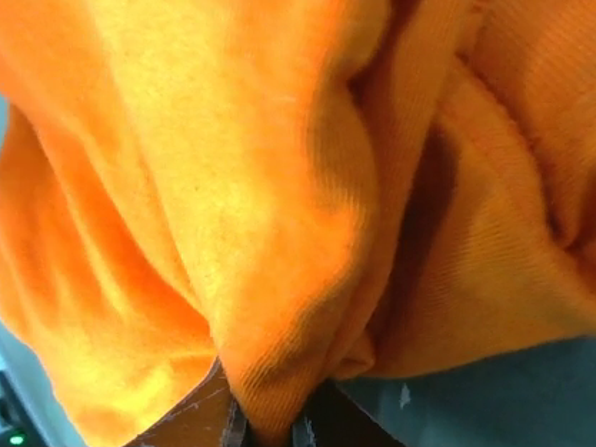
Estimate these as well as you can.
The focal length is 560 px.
* **the spot at 579,174 distance from viewpoint (centimetres):** 8.9
* **viewer distance to the spot at 560,312 (centimetres):** 9.0
* **lens-to-spot at 330,206 distance (centimetres):** 8.9
* **the spot at 330,206 to the spot at 383,270 straight line (centimetres):** 1.9
* **the spot at 286,127 depth from viewpoint (centimetres):** 8.8
* **direct distance the spot at 279,129–the spot at 560,312 (centimetres):** 5.4
* **distance from camera to the spot at 383,270 (centimetres):** 10.0
* **the spot at 579,174 / the spot at 445,179 distance (centimetres):** 2.1
